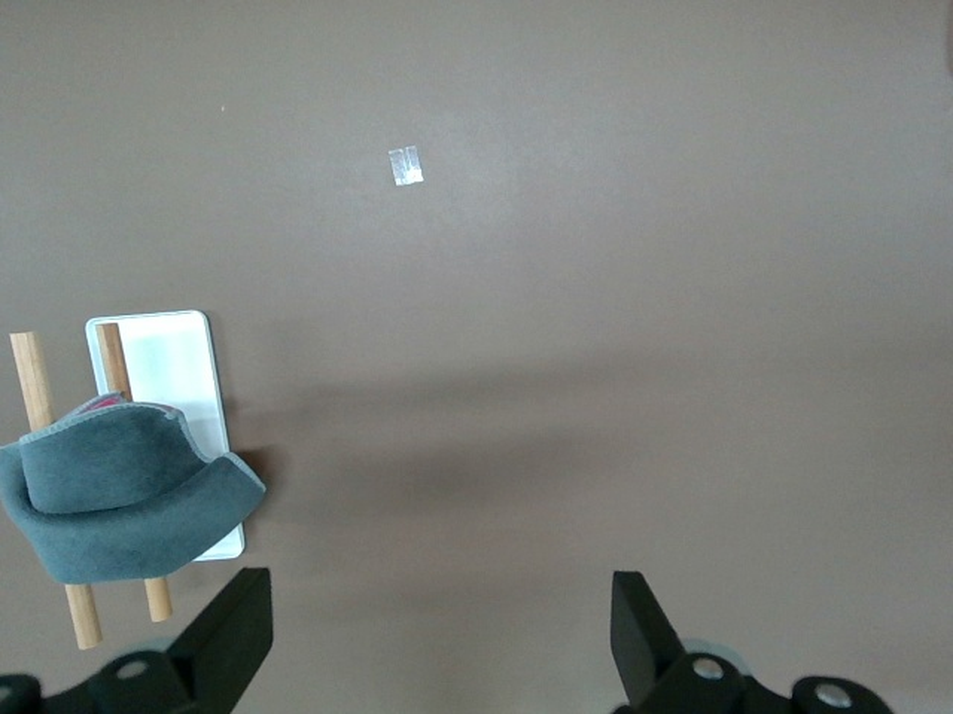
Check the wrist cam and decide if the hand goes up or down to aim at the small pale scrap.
up
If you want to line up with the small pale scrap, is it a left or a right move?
left
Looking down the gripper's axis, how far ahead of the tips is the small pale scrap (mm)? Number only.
359
